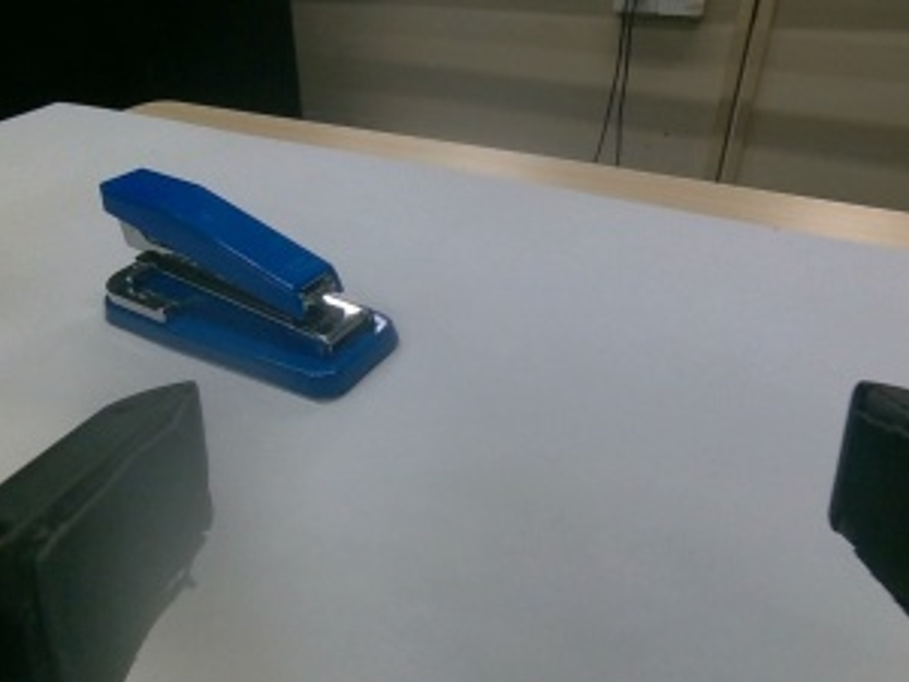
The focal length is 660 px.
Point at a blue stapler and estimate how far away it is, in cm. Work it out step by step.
Pixel: (224, 294)
Opposite edges: (211, 361), (262, 226)
Size in the image = √((262 - 211)² + (361 - 226)²) = 144 px
Actual size ≈ 5.8 cm
Distance = focal length × actual size / size in the image = 660 × 5.8 / 144 = 26.6 cm
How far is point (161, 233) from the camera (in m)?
0.262
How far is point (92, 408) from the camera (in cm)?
24.4
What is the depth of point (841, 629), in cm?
16.6
